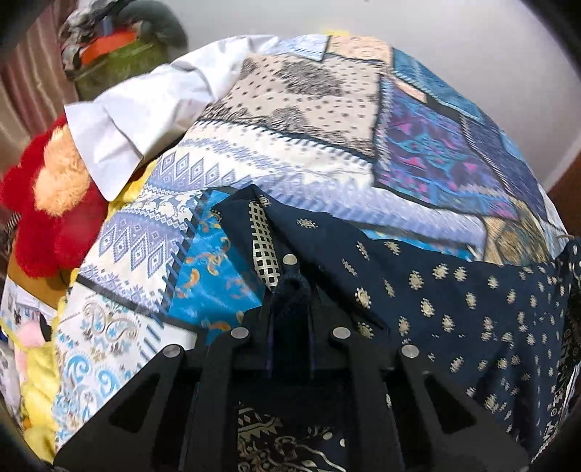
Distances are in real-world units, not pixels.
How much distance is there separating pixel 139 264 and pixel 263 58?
0.359 m

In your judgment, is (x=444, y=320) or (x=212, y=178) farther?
(x=212, y=178)

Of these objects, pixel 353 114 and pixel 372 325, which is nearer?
pixel 372 325

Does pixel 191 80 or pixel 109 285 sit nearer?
pixel 109 285

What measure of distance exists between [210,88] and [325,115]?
20.4cm

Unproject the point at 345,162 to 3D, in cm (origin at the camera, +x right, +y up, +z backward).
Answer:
(5.7, 7.5, -22.1)

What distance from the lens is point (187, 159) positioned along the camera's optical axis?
204 mm

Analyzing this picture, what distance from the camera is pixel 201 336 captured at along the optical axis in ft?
0.449

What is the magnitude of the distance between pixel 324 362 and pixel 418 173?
0.242m

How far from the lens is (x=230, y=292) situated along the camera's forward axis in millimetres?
157

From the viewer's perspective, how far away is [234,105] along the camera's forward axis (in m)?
0.260

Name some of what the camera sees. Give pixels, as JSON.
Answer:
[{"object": "navy garment", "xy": [454, 291]}]

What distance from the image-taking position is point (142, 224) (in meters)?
0.157

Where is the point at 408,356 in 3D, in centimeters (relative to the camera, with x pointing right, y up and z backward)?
(4.1, -4.3, -6.1)

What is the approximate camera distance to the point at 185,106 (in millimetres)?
263

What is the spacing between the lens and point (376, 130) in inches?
10.76

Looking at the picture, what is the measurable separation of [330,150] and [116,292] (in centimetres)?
24.8

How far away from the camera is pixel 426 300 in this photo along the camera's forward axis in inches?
4.37
